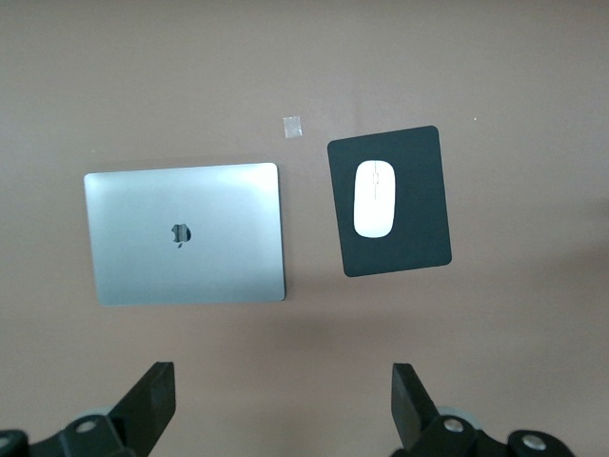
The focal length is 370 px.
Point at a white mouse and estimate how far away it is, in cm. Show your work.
Pixel: (375, 175)
Edge pixels: (374, 160), (374, 237)
Apparent span = 237 - 160 = 77 px
Actual span ≈ 11.5 cm
Distance = focal length · actual span / apparent span = 370 · 11.5 / 77 = 55.3 cm
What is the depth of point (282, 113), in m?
0.547
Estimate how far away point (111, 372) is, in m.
0.612
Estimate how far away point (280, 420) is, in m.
0.601
